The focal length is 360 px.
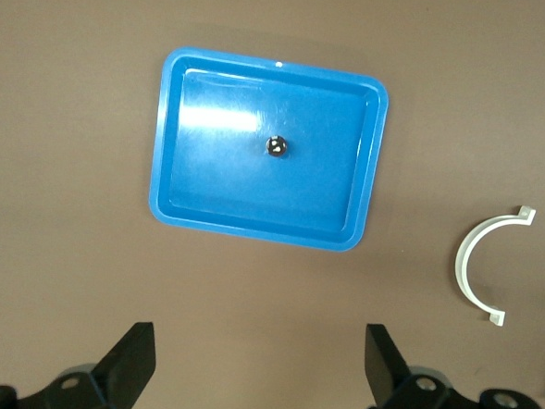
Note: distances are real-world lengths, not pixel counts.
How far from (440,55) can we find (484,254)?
12.87 inches

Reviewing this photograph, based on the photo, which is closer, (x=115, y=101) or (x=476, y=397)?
(x=115, y=101)

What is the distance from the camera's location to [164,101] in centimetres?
53.6

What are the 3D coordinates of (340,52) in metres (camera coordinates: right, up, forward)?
(0.104, 0.230, 0.540)

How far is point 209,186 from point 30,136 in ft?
0.95

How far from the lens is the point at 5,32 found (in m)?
0.55

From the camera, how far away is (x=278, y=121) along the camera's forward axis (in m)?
0.56

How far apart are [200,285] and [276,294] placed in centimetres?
12.7

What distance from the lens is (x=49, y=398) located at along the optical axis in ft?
0.33

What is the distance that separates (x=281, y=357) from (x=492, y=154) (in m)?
0.48

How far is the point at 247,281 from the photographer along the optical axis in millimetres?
596

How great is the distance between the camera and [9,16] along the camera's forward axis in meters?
0.55

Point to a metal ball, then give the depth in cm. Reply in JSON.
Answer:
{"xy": [277, 146], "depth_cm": 51.5}

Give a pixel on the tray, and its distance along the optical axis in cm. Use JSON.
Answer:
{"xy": [215, 177], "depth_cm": 57.2}

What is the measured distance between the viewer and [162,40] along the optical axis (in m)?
0.55

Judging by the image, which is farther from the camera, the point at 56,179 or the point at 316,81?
the point at 56,179

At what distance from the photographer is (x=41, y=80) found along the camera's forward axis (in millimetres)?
558

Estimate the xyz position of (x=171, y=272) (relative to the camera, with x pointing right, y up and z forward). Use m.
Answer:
(-0.167, -0.113, 0.597)

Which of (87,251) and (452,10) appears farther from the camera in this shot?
(87,251)
